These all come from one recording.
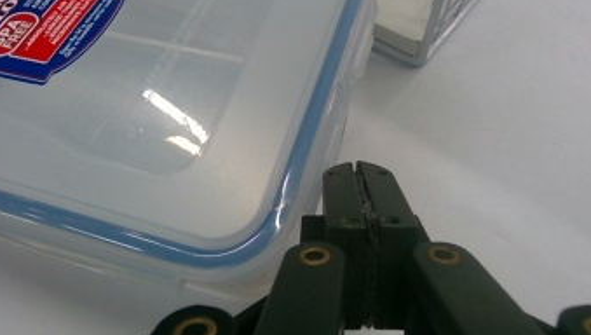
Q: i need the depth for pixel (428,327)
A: 63 millimeters.
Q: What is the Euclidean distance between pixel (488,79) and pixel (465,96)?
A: 18 millimeters.
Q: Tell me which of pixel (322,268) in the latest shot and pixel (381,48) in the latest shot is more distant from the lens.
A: Pixel (381,48) in the latest shot.
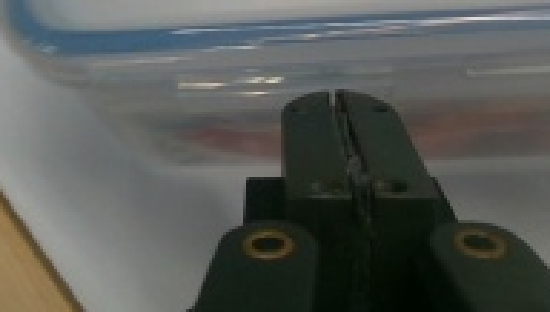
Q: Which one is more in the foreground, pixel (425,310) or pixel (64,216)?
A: Pixel (425,310).
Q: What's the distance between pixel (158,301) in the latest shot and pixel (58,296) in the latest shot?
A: 30 millimeters.
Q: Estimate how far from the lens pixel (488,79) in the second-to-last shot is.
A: 189 millimeters.
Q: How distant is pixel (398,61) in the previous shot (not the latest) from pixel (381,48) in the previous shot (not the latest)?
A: 12 millimeters.
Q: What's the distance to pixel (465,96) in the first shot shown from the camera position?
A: 185 millimeters.
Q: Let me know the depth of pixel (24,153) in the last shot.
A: 181 millimeters.
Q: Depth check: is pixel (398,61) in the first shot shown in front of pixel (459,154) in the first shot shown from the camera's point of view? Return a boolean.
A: False
